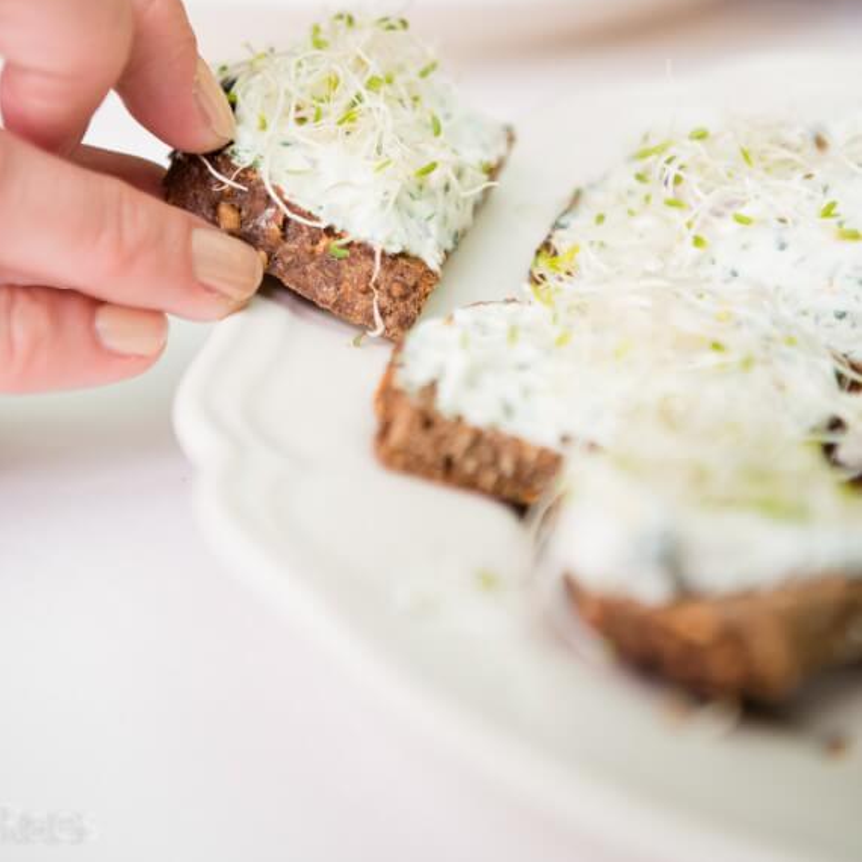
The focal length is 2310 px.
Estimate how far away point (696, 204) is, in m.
0.344
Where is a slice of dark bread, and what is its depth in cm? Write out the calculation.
Location: (303, 247)
Edges: (170, 167), (418, 315)
Span in the image = √((418 − 170)² + (315 − 167)²) = 289 px
Actual span ≈ 4.2 cm
Distance = focal length × actual span / span in the image = 2310 × 4.2 / 289 = 33.6 cm
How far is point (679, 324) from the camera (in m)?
0.312
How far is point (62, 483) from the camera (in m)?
0.340
